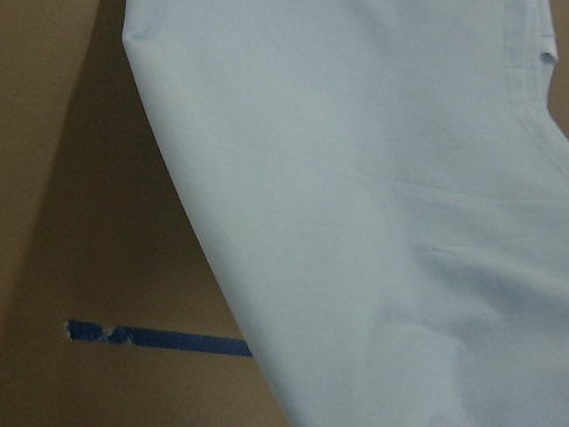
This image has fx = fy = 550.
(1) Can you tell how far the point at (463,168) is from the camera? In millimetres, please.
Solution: 390 millimetres
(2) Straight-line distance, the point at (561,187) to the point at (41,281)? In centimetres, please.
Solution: 38 centimetres
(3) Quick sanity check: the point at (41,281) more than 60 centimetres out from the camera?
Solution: no
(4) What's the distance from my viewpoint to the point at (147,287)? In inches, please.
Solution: 12 inches
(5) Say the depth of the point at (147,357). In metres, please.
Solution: 0.29 metres
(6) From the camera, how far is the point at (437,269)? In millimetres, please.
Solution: 367 millimetres
